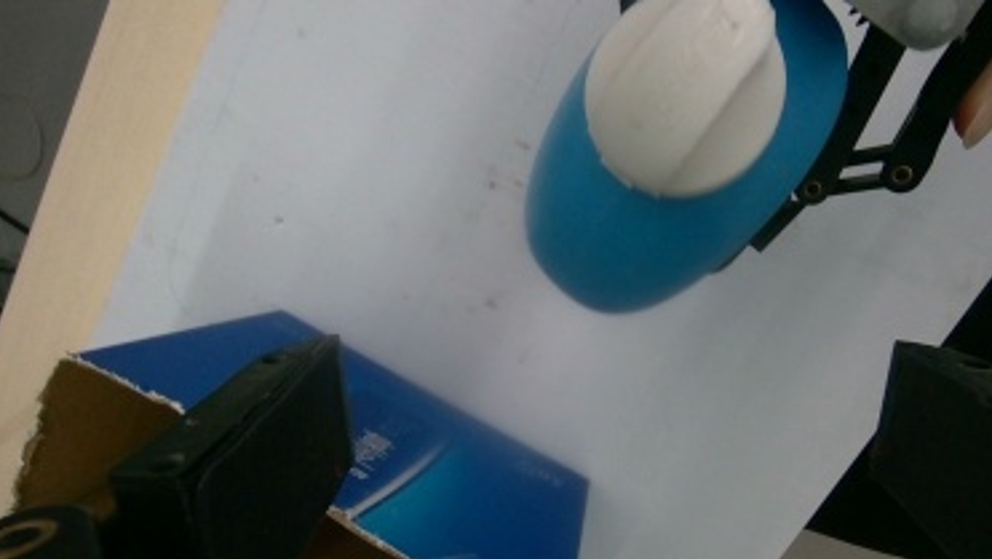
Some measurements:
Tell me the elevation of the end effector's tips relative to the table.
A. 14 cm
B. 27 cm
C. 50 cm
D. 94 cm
B.
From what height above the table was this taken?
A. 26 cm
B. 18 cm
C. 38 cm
C.
